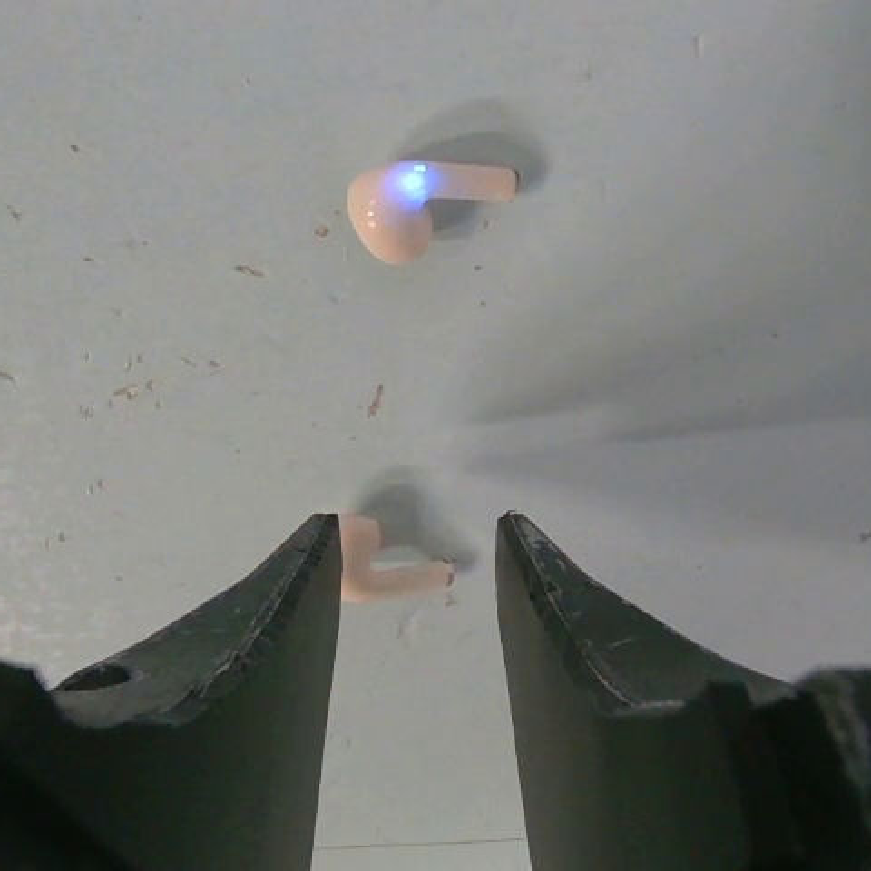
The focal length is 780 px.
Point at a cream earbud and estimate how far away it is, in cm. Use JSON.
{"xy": [394, 189], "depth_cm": 13.8}
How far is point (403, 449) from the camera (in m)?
0.168
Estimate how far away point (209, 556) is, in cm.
18.2
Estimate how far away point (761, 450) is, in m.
0.160
